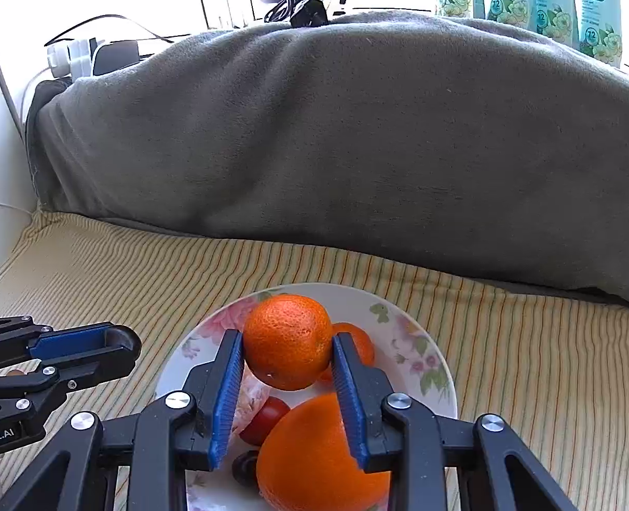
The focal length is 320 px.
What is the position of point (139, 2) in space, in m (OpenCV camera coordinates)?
(-0.424, -0.653, 0.528)

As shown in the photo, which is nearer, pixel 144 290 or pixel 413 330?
pixel 413 330

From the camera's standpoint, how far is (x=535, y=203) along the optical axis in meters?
0.183

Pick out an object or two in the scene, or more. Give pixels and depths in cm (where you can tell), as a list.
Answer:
- plate (432, 361): 17.3 cm
- mandarin (286, 340): 10.5 cm
- small brown fruit (16, 374)

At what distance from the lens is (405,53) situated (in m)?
0.157

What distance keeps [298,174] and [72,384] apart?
0.676ft

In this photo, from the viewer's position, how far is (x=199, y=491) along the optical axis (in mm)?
130

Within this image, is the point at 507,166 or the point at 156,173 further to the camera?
the point at 156,173

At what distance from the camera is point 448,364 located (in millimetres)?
196

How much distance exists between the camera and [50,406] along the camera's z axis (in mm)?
92

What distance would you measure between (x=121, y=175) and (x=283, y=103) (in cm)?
20.6

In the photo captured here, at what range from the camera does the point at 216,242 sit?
29.9 centimetres

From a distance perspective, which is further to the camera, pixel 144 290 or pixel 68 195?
pixel 68 195

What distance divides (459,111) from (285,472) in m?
0.214

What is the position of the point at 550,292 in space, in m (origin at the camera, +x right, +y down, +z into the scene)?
(0.199, 0.030, 0.212)

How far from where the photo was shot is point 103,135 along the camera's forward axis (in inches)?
9.86

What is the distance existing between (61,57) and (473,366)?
21.36 inches

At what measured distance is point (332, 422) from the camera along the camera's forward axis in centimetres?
12.5
